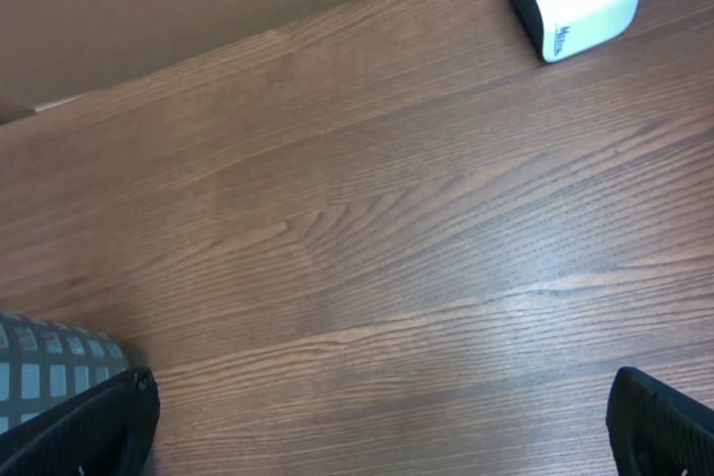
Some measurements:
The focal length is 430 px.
Q: Q: how far are the fingertips from the white barcode scanner seen at (569,25)?
A: Around 16 inches
